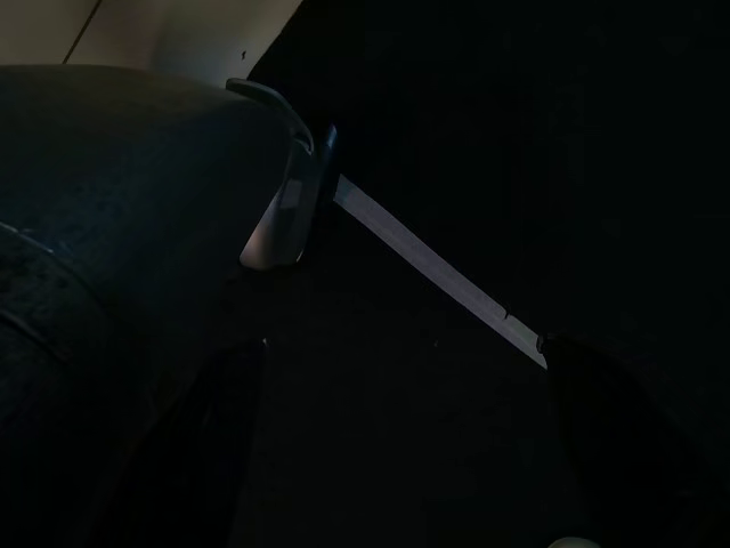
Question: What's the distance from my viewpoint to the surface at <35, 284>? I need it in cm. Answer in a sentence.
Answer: The z-distance from the camera to the surface at <35, 284> is 8.3 centimetres.

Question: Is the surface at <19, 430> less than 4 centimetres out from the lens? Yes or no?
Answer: no

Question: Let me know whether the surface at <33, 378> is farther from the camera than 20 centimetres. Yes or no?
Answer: no

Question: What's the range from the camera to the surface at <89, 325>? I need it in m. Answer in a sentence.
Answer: Seen from the camera, the surface at <89, 325> lies at a depth of 0.087 metres.

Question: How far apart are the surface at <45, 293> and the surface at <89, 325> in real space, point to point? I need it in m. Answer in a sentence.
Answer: Measured in 3D, the distance from the surface at <45, 293> to the surface at <89, 325> is 0.009 metres.

